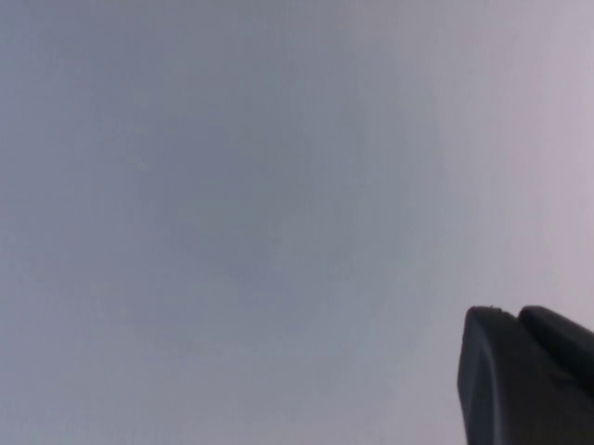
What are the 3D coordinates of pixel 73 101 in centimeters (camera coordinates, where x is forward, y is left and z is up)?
(30.9, 12.0, 7.1)

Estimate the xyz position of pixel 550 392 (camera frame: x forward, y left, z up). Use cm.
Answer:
(8.0, -3.6, -2.3)

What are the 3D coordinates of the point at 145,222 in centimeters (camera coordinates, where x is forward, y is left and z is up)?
(32.7, 8.6, 0.4)

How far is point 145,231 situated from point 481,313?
0.253 m

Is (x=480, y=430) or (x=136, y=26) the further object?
(x=136, y=26)

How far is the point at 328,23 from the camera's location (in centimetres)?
31.0

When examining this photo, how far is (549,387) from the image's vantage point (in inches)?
3.21

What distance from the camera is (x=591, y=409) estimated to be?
0.251 ft

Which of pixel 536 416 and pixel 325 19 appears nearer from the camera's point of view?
pixel 536 416

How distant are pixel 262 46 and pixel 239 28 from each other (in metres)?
0.015

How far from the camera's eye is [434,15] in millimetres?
310

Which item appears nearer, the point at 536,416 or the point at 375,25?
the point at 536,416

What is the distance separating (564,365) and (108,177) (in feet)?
0.916

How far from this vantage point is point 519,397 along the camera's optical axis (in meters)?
0.079

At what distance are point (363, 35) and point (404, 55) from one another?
0.083ft

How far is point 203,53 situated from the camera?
309 mm

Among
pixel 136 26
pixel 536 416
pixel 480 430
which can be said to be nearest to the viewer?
pixel 536 416

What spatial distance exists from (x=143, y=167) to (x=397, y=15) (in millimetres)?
165

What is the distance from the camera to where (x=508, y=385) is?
8.2cm

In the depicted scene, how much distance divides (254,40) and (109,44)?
0.256 ft

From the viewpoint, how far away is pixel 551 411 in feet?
0.247

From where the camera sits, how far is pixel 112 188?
32.2cm

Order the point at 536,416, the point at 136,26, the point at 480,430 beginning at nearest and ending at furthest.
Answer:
the point at 536,416 < the point at 480,430 < the point at 136,26
